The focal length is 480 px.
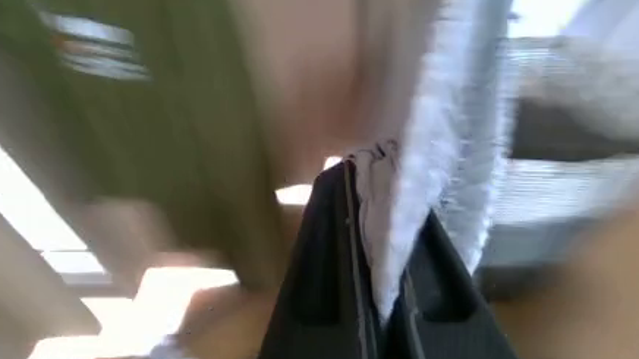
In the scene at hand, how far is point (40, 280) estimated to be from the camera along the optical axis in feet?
2.905

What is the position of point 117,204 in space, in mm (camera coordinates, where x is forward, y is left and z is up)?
(846, 351, -44)

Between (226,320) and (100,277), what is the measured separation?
0.956 ft

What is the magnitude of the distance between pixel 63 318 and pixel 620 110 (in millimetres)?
1218

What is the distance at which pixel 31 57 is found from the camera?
627 mm

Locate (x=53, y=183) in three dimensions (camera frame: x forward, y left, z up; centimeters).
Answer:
(76.3, 41.7, -0.7)

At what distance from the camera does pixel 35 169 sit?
730 millimetres

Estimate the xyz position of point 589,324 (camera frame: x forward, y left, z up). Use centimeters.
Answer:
(98.4, -56.8, -30.5)

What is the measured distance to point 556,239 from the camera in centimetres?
89.0

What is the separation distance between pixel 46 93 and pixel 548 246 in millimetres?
877

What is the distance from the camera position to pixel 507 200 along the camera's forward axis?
2.631 feet

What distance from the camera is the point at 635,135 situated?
97.1 centimetres

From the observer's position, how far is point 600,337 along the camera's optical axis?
3.172 ft

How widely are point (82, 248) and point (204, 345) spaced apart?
1.144 feet

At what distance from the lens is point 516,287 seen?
1.013 m

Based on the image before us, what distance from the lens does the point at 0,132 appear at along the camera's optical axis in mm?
667

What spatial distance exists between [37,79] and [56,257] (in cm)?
35.3
